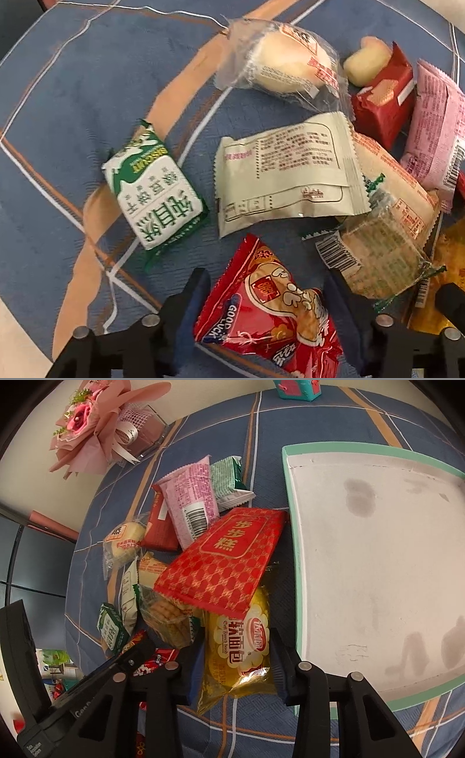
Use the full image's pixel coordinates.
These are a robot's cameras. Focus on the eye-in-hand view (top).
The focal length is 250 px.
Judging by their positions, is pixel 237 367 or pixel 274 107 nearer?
pixel 237 367

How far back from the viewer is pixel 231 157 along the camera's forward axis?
0.145m

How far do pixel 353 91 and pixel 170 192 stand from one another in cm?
16.5

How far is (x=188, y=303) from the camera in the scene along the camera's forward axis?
84 millimetres

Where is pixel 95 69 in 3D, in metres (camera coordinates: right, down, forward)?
(-0.135, -0.116, 0.190)

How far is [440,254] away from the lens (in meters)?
0.111

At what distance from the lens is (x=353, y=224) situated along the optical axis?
0.376 feet

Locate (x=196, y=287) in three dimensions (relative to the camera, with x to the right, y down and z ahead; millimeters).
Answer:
(-15, 40, 95)

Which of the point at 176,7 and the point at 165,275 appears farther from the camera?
the point at 176,7

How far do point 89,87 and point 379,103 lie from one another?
0.232 meters

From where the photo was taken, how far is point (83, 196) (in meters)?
0.156

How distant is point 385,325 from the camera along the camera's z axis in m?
0.060

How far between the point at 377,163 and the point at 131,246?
0.156m

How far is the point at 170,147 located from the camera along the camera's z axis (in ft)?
0.536

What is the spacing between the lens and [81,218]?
0.151 m

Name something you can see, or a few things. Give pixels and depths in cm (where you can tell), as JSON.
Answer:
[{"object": "white packet", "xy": [289, 171], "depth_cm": 12.2}, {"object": "red snack bag", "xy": [277, 323], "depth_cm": 8.7}, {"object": "pink packet", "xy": [437, 131], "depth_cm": 11.8}, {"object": "wrapped bun", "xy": [289, 63], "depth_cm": 13.4}, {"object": "blue plaid tablecloth", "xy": [46, 127]}, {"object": "green-and-white biscuit pack", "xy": [154, 192], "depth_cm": 13.0}]

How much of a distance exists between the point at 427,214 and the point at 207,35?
8.91 inches

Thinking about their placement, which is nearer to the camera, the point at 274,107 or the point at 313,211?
the point at 313,211
